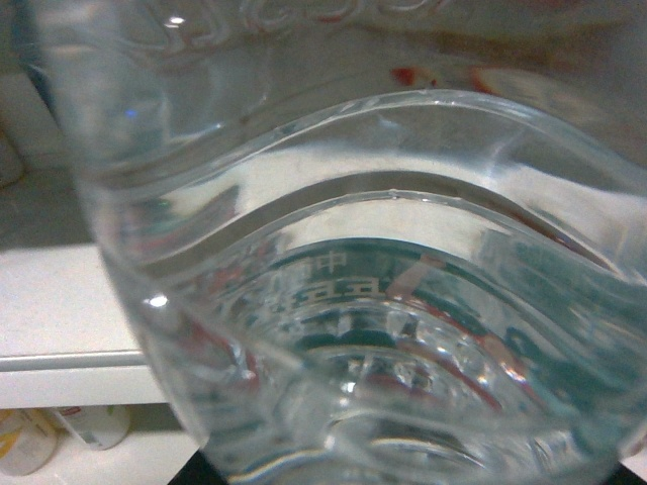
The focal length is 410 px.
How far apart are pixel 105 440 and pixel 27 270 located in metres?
0.27

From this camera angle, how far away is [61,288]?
0.33m

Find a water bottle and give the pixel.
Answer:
[384, 304]

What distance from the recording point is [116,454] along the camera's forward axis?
52.7cm

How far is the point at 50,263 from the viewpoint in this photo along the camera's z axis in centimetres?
36.2

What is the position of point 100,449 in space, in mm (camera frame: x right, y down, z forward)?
(-295, 255, 517)

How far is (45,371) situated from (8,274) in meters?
0.15

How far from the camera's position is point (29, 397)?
10.79 inches

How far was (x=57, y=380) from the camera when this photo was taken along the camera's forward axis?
269 millimetres

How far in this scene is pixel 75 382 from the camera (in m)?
0.27

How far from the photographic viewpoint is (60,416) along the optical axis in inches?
18.51

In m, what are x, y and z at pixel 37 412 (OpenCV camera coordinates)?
(-0.368, 0.203, 0.507)

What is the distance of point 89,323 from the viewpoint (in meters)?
0.29

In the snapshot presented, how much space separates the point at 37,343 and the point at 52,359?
2.5 cm
